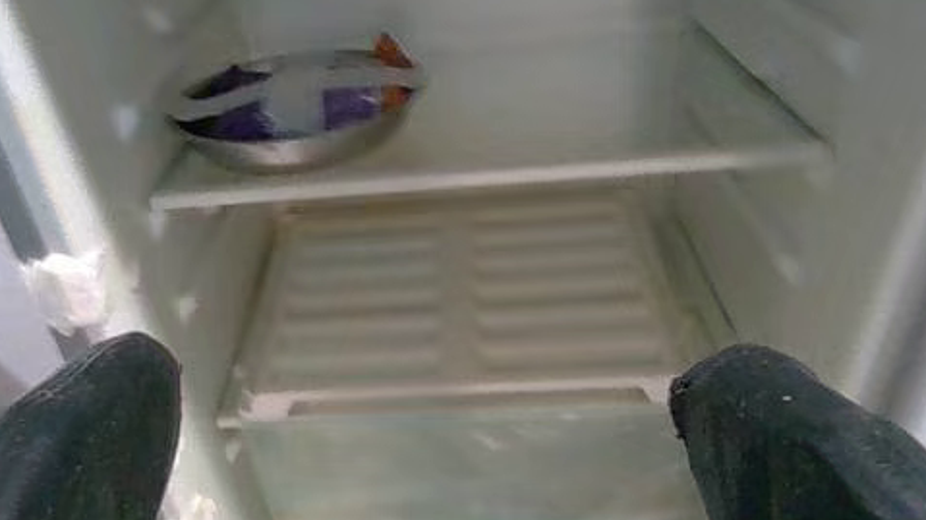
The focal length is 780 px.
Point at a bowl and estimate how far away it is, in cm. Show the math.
Position in the image: (292, 97)
Edges: (181, 133), (422, 86)
Size in the image = √((422 − 181)² + (133 − 86)²) = 246 px
Real size ≈ 14.8 cm
Distance from the camera = focal length × real size / size in the image = 780 × 14.8 / 246 = 46.9 cm
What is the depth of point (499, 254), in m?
0.637
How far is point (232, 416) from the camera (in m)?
0.549
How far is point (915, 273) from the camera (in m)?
0.357
